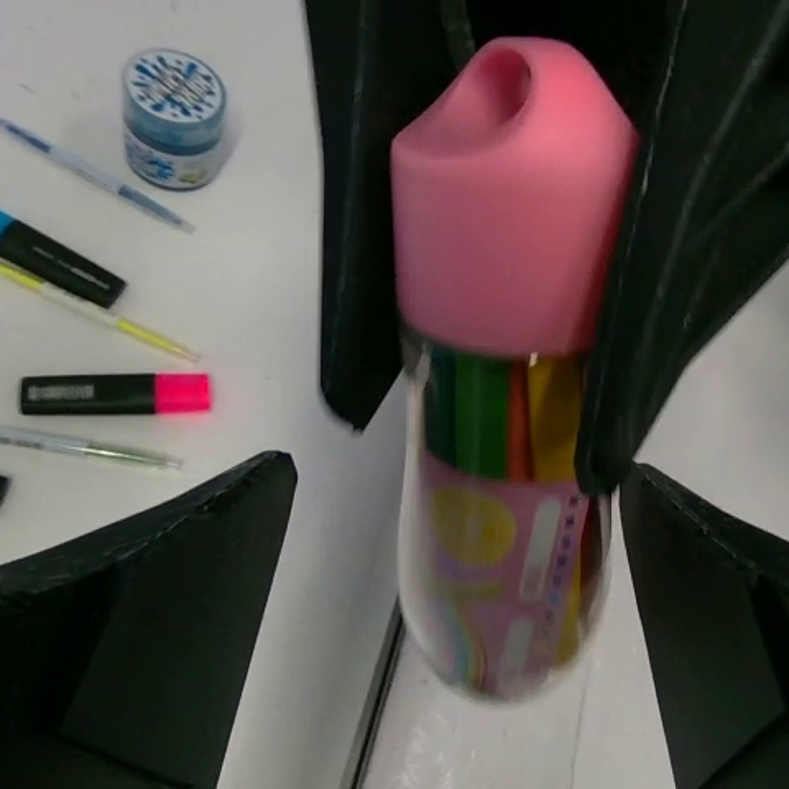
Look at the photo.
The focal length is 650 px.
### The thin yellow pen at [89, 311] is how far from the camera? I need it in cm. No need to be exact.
41

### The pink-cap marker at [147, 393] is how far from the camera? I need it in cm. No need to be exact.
40

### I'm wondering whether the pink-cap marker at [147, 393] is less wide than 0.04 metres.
yes

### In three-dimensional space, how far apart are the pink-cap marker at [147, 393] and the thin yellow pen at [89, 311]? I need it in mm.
70

